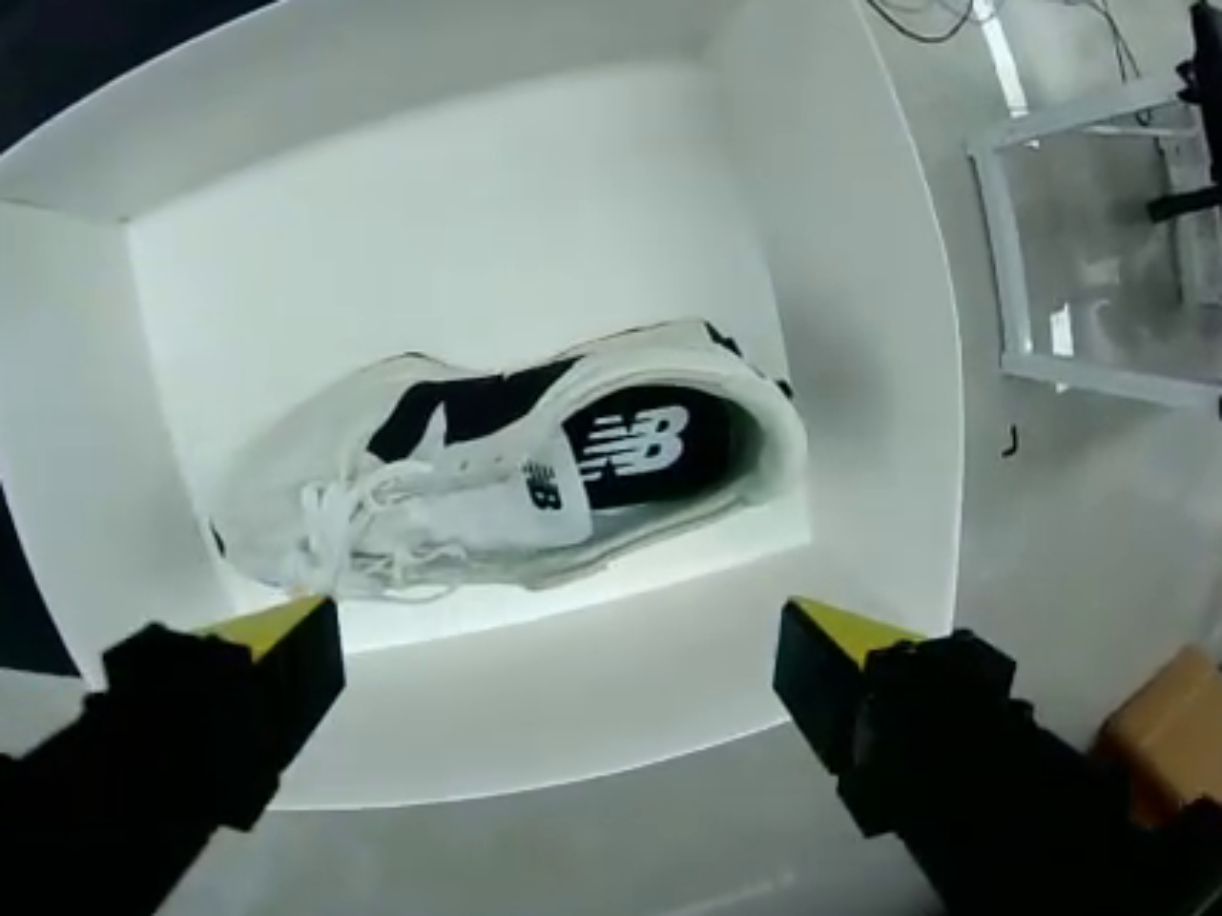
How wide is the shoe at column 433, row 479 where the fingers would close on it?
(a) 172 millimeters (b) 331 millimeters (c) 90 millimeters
c
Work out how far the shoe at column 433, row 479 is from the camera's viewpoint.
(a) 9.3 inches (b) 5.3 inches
a
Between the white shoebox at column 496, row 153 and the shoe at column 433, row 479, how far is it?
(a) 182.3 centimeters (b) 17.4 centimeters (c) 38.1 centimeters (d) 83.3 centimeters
b
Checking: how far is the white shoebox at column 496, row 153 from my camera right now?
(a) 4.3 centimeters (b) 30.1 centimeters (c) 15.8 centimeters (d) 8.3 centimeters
b
